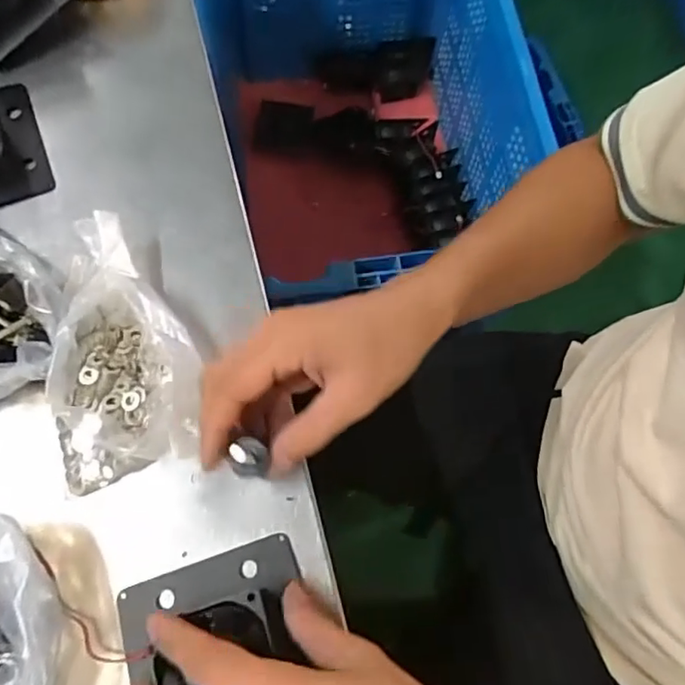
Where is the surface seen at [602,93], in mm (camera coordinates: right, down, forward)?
(681, -653, 1509)

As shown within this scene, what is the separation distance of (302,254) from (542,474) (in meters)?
0.525

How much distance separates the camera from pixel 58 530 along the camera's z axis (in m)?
0.355

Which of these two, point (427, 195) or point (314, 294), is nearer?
point (314, 294)

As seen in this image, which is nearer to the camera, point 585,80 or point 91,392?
point 91,392

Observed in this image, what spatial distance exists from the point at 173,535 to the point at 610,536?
12.21 inches

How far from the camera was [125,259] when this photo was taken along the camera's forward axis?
1.153ft

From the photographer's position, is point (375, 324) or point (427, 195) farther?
point (427, 195)

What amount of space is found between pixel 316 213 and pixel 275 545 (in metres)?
0.669

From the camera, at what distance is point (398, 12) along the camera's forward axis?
92.2 cm

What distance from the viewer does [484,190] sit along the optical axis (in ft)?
2.689

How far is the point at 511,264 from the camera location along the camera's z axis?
1.189ft

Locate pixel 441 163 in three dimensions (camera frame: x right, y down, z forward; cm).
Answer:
(15.0, -27.1, 87.3)

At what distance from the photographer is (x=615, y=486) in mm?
414

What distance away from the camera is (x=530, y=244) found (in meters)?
0.374

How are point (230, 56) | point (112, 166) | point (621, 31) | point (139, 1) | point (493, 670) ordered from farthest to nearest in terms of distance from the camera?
point (621, 31) > point (230, 56) > point (493, 670) > point (139, 1) > point (112, 166)

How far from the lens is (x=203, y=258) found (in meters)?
0.388

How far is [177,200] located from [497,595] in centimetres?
48.0

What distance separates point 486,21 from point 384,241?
0.320 m

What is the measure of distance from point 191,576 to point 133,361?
0.434 ft

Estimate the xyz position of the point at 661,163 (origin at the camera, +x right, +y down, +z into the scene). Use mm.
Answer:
(195, -110, 353)

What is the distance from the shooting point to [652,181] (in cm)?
36.0

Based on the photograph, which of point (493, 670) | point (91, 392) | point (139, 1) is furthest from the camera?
point (493, 670)
